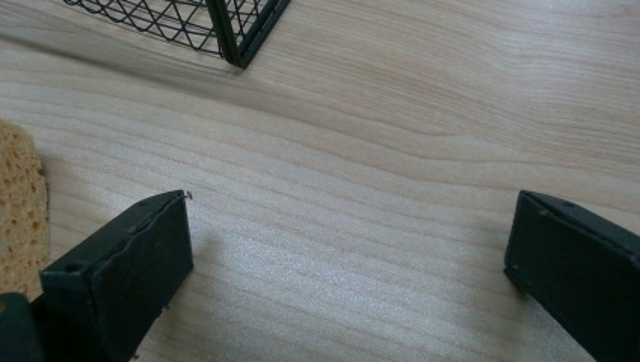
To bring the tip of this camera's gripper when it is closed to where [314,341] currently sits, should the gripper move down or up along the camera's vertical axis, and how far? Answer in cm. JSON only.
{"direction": "down", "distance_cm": 3.6}

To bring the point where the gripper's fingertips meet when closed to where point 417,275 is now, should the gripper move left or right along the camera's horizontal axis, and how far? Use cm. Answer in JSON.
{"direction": "right", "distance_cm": 1.9}

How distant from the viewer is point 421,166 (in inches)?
4.33

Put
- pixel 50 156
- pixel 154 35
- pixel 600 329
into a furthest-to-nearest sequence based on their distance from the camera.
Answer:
pixel 154 35 > pixel 50 156 > pixel 600 329

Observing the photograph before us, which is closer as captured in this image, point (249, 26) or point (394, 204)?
point (394, 204)

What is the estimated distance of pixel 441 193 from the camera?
0.105 m

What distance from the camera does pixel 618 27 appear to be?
140 millimetres

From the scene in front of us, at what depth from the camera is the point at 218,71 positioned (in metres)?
0.130

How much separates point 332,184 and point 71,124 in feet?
0.321

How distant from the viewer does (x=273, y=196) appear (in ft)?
0.346

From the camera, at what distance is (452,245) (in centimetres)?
9.8

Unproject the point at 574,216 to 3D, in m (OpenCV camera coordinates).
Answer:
(0.052, 0.007, 0.066)

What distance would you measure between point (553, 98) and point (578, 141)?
0.063 ft

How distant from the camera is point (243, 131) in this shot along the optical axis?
11.7 cm

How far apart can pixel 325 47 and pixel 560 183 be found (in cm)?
9.9

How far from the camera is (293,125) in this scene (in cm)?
11.8

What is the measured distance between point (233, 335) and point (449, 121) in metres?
0.099

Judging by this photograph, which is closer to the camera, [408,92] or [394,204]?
[394,204]

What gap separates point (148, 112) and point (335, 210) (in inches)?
3.10

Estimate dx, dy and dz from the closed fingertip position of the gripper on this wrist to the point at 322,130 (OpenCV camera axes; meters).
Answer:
(-0.008, -0.024, 0.004)

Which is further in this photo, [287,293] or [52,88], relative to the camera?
[52,88]

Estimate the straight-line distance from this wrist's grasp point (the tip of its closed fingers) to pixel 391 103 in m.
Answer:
0.041

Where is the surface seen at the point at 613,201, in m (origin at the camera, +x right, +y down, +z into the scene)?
(0.094, 0.007, 0.104)

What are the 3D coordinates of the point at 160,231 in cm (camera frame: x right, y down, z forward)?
(-3.4, 1.1, 7.0)

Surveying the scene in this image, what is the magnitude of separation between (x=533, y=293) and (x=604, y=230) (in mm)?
23

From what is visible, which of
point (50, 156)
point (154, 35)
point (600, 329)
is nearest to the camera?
point (600, 329)

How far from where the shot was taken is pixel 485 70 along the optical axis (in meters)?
0.129
